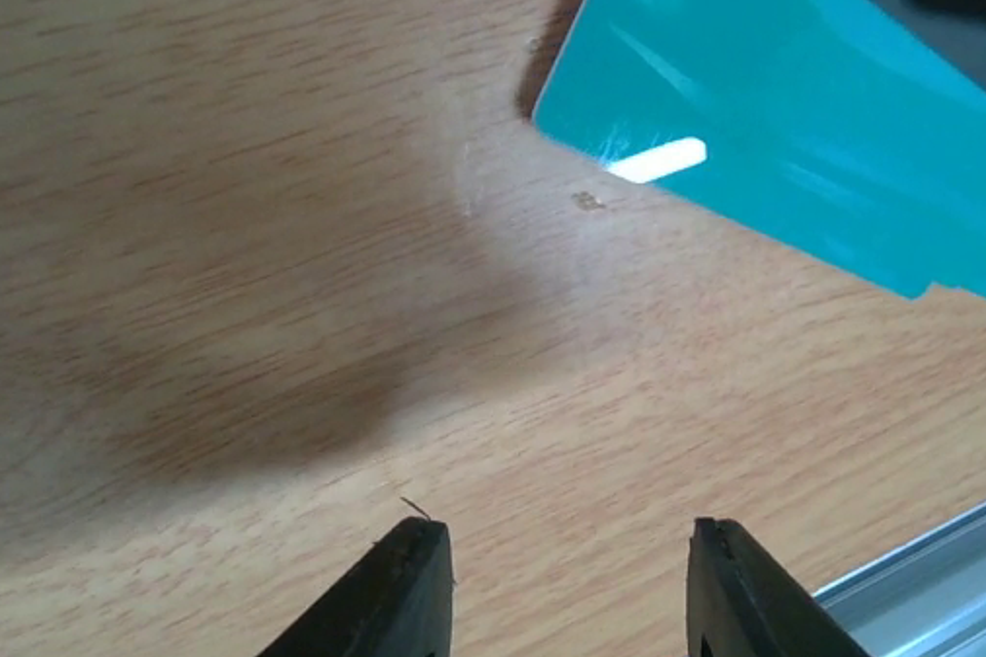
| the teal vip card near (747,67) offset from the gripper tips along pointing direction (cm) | 3.7 |
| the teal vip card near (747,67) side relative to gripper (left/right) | right |
